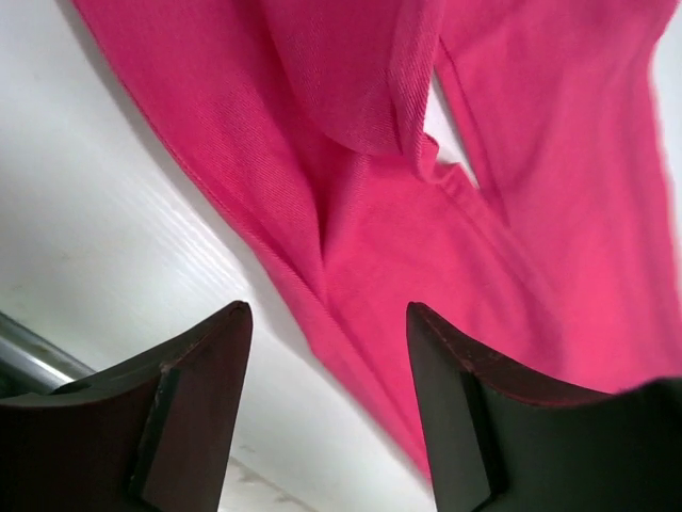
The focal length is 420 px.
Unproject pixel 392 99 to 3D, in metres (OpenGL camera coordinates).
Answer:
(0.022, 0.074, -0.190)

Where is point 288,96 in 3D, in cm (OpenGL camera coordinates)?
(-3.2, 9.3, -23.5)

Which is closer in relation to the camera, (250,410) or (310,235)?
(310,235)

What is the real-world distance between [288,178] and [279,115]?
3.5 centimetres

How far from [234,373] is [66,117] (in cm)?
15.7

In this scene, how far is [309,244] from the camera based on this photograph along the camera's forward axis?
0.844 feet

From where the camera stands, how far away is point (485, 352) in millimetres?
93

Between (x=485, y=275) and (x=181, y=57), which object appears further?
(x=485, y=275)

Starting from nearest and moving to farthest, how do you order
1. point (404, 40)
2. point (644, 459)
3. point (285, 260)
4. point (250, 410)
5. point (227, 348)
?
point (644, 459) < point (227, 348) < point (404, 40) < point (285, 260) < point (250, 410)

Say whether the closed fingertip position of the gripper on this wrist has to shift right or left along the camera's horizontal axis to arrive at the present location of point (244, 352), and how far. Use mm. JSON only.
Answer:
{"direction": "left", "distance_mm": 28}

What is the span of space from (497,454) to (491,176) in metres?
0.30

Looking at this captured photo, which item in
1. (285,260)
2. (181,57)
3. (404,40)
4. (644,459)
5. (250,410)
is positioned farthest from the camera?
(250,410)

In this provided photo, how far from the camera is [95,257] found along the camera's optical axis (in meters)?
0.22

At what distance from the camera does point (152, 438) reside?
0.07 m

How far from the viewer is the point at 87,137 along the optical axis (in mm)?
201

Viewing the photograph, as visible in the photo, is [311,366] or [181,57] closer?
[181,57]

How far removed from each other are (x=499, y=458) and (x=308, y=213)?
20.4 cm

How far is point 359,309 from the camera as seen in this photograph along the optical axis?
300 millimetres

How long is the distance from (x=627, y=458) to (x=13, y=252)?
9.83 inches

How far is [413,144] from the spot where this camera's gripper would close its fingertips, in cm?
9.6

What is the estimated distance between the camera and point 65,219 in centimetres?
20.7

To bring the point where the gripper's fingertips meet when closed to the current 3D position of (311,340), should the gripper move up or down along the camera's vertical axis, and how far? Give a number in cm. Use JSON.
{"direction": "down", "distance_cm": 3.7}

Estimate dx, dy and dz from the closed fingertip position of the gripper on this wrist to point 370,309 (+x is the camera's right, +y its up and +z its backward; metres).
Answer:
(0.025, -0.019, -0.156)

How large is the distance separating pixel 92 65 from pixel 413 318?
0.19m

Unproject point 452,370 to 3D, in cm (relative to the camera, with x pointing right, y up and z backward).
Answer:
(2.3, -2.3, -8.8)

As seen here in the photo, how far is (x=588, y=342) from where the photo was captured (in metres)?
0.49

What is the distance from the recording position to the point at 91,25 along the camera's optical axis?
184 millimetres
